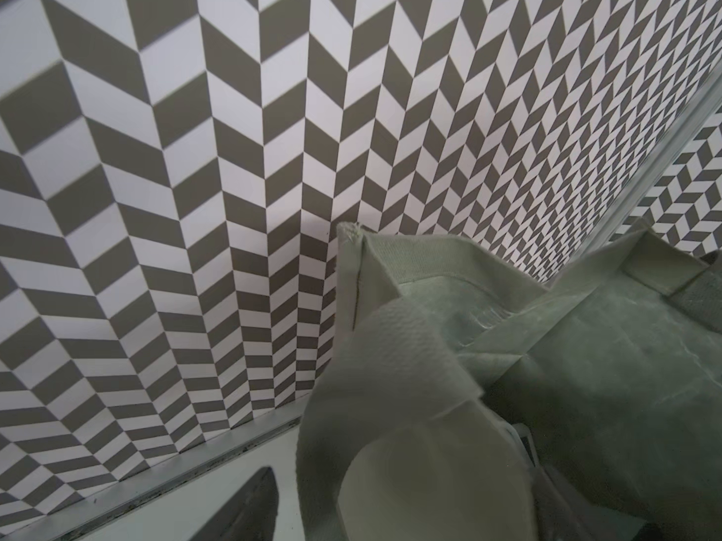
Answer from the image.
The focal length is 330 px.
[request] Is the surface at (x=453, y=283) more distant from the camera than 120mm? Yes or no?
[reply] yes
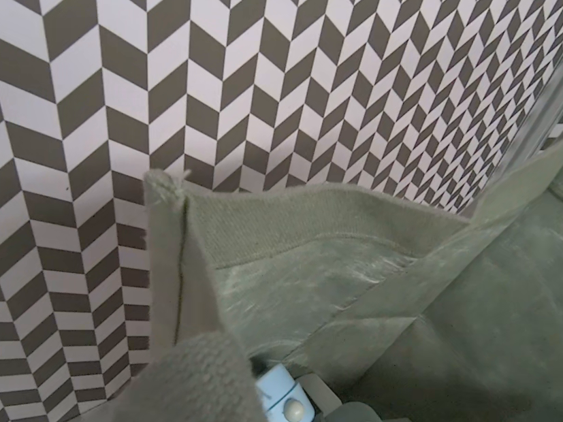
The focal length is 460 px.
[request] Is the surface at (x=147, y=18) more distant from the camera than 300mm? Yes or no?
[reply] no
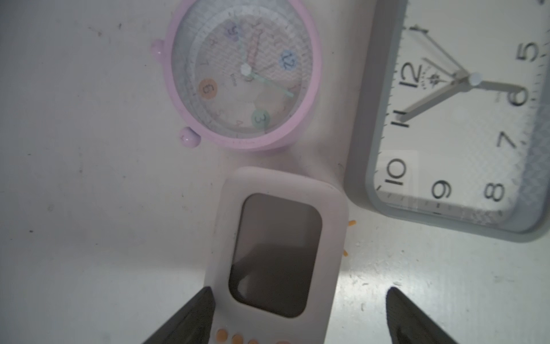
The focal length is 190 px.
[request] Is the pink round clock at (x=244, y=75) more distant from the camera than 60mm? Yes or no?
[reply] yes
